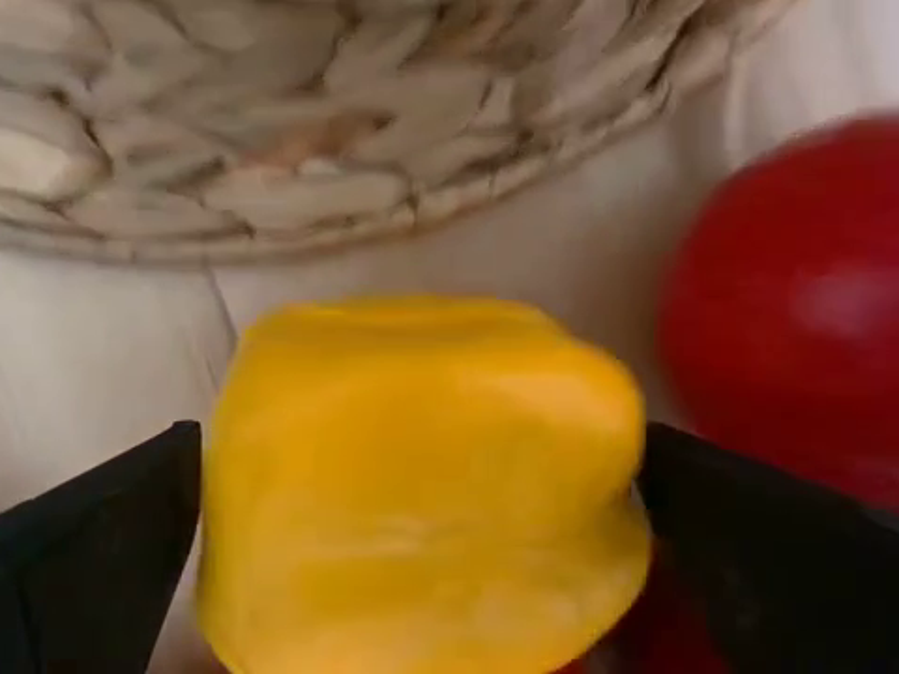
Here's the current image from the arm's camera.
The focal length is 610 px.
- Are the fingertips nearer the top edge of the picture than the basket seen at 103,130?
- nope
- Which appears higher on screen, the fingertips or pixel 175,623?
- the fingertips
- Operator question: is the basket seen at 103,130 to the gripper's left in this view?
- yep
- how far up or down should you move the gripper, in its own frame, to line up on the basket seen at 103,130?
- up 5.2 cm
